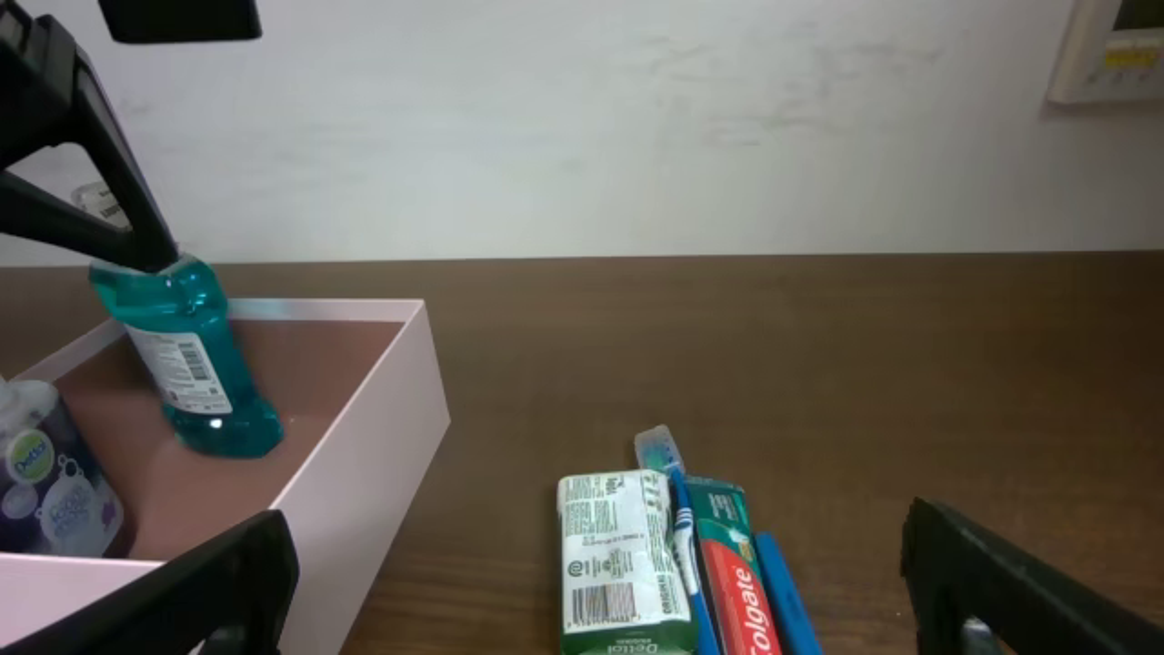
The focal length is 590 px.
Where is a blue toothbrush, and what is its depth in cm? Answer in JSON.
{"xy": [657, 452], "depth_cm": 34.4}
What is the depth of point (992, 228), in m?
0.57
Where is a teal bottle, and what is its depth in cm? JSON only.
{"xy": [168, 302], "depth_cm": 31.6}
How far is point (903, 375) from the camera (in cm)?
41.8
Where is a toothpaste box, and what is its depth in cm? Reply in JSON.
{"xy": [746, 624], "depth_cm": 24.2}
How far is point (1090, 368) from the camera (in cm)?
41.2
